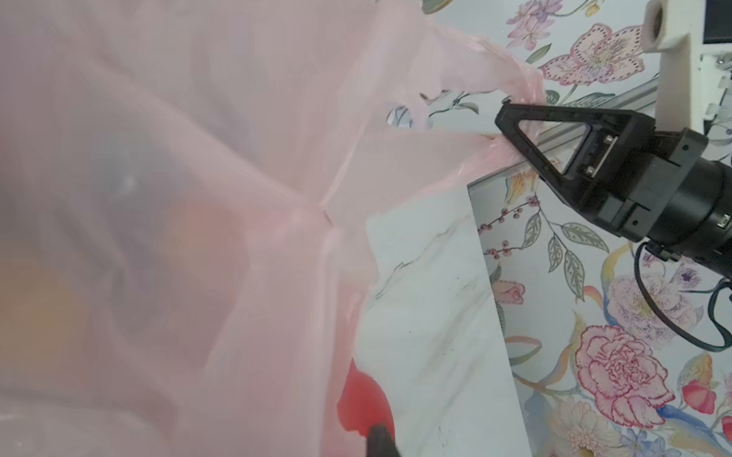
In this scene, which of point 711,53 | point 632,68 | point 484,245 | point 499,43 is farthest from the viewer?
point 484,245

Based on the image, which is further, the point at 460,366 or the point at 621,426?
the point at 621,426

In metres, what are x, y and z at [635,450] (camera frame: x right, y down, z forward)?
(0.437, 0.339, 0.712)

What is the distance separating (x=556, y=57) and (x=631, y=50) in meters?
0.121

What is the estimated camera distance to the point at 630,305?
75.0cm

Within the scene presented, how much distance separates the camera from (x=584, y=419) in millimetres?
764

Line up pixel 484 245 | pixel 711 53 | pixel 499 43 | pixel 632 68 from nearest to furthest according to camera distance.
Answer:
1. pixel 711 53
2. pixel 499 43
3. pixel 632 68
4. pixel 484 245

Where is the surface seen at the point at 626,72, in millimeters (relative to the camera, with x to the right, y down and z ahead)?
(444, -253, 731)

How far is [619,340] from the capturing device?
0.752 metres

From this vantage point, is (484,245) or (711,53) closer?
(711,53)

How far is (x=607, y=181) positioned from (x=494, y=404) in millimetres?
517

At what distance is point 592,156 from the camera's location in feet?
0.890

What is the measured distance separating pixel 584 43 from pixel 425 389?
0.552 meters

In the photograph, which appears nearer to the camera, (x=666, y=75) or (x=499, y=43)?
(x=666, y=75)

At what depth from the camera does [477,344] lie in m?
0.707

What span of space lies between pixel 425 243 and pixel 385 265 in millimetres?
129

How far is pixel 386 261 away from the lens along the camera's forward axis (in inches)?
23.03

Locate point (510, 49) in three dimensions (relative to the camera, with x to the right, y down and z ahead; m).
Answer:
(0.222, -0.263, 0.653)

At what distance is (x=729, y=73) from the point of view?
25.3 cm

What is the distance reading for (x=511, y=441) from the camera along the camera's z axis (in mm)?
693

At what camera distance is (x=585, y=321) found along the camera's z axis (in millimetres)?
789

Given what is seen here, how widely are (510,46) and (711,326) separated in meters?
0.513

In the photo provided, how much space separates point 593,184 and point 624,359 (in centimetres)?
60.8
